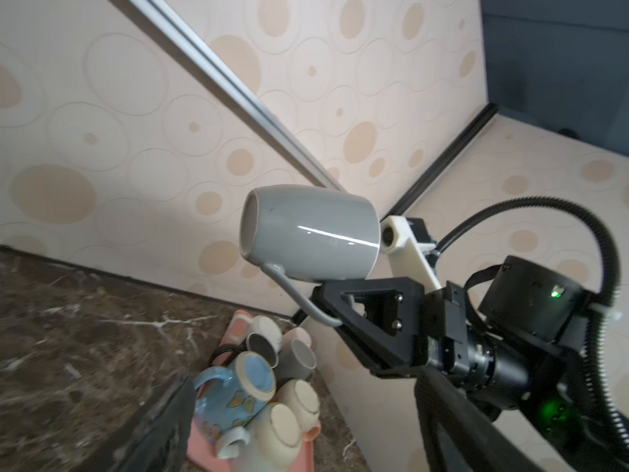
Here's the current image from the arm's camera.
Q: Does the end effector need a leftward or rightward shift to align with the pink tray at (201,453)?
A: Left
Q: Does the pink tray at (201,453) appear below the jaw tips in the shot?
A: Yes
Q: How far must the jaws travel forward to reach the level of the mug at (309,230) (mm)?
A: 113 mm
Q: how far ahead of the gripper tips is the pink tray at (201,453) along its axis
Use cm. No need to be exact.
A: 16 cm
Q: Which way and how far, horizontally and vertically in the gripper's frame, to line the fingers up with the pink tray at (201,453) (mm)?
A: Left: 155 mm, down: 373 mm
